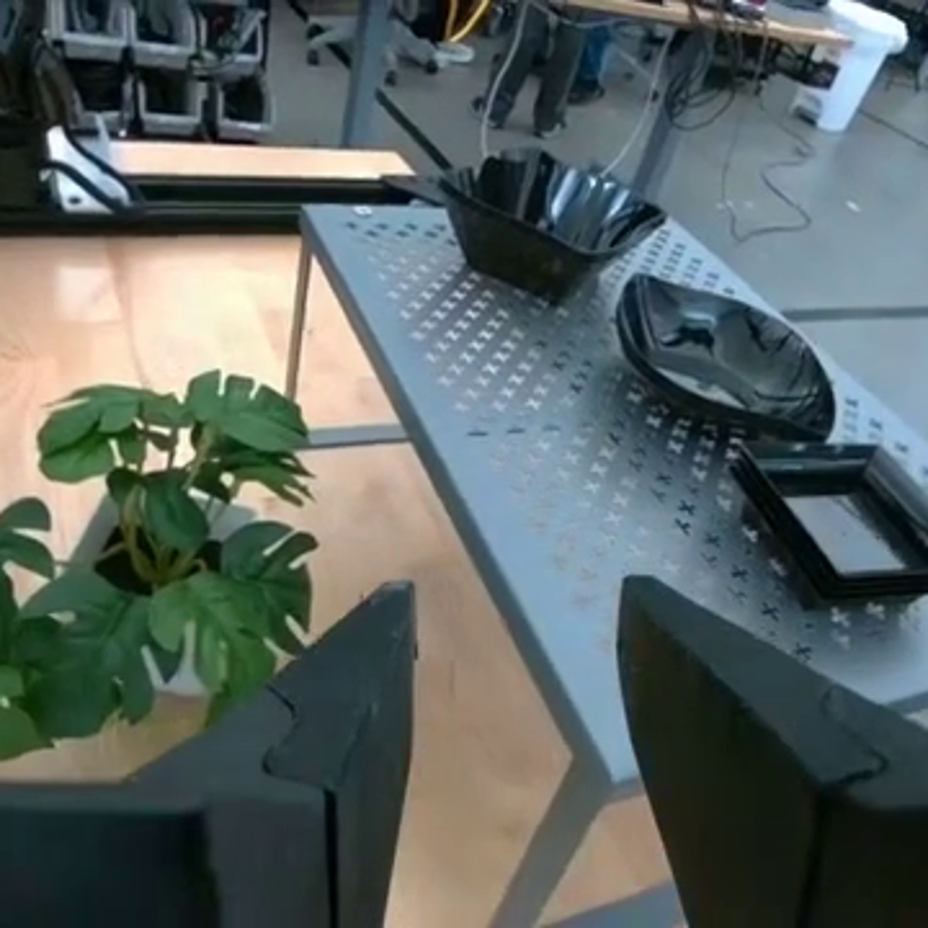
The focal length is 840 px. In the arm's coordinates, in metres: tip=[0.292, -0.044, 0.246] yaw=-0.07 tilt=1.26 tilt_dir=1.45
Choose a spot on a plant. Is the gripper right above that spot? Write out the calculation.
Plant: at (21, 674)
Where the gripper would land: below the picture
Gap right in the picture ≈ -0.123 m
Gap up in the picture ≈ 0.102 m
Picture right, in the arm's axes = (cos(yaw), sin(yaw)) = (cos(-0.07), sin(-0.07)) = (0.998, -0.070)
Picture up, in the arm's axes = (-sin(yaw), cos(yaw)) = (0.070, 0.998)
Move = gap right × picture right + gap up × picture up = -0.123 × (0.998, -0.070) + 0.102 × (0.070, 0.998) = (-0.116, 0.110) m
Goal = tip + move = (0.292, -0.044) + (-0.116, 0.110) = (0.176, 0.066) m
Length of the move = √((-0.116)² + 0.110²) = 0.160 m
Lined up (within 0.02 m)? 0.160 ≥ 0.02, so no
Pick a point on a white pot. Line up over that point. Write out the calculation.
White pot: at (96, 537)
Where the gripper would land: below the picture
Gap right in the picture ≈ -0.122 m
Gap up in the picture ≈ 0.175 m
Picture right, in the arm's axes = (cos(yaw), sin(yaw)) = (cos(-0.07), sin(-0.07)) = (0.998, -0.070)
Picture up, in the arm's axes = (-sin(yaw), cos(yaw)) = (0.070, 0.998)
Move = gap right × picture right + gap up × picture up = -0.122 × (0.998, -0.070) + 0.175 × (0.070, 0.998) = (-0.110, 0.183) m
Goal = tip + move = (0.292, -0.044) + (-0.110, 0.183) = (0.182, 0.139) m
Length of the move = √((-0.110)² + 0.183²) = 0.214 m
Lined up already (within 0.02 m)? 0.214 ≥ 0.02, so no
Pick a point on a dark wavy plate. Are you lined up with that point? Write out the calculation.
Dark wavy plate: at (725, 362)
Where the gripper would land: below the picture
Gap right in the picture ≈ 0.124 m
Gap up in the picture ≈ 0.220 m
Picture right, in the arm's axes = (cos(yaw), sin(yaw)) = (cos(-0.07), sin(-0.07)) = (0.998, -0.070)
Picture up, in the arm's axes = (-sin(yaw), cos(yaw)) = (0.070, 0.998)
Move = gap right × picture right + gap up × picture up = 0.124 × (0.998, -0.070) + 0.220 × (0.070, 0.998) = (0.139, 0.211) m
Goal = tip + move = (0.292, -0.044) + (0.139, 0.211) = (0.431, 0.167) m
Length of the move = √(0.139² + 0.211²) = 0.253 m
Lined up (within 0.02 m)? 0.253 ≥ 0.02, so no
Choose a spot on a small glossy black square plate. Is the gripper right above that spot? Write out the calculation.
Small glossy black square plate: at (864, 532)
Where the gripper would land: below the picture
Gap right in the picture ≈ 0.156 m
Gap up in the picture ≈ 0.137 m
Picture right, in the arm's axes = (cos(yaw), sin(yaw)) = (cos(-0.07), sin(-0.07)) = (0.998, -0.070)
Picture up, in the arm's axes = (-sin(yaw), cos(yaw)) = (0.070, 0.998)
Move = gap right × picture right + gap up × picture up = 0.156 × (0.998, -0.070) + 0.137 × (0.070, 0.998) = (0.165, 0.126) m
Goal = tip + move = (0.292, -0.044) + (0.165, 0.126) = (0.457, 0.082) m
Length of the move = √(0.165² + 0.126²) = 0.208 m
Lined up (within 0.02 m)? 0.208 ≥ 0.02, so no
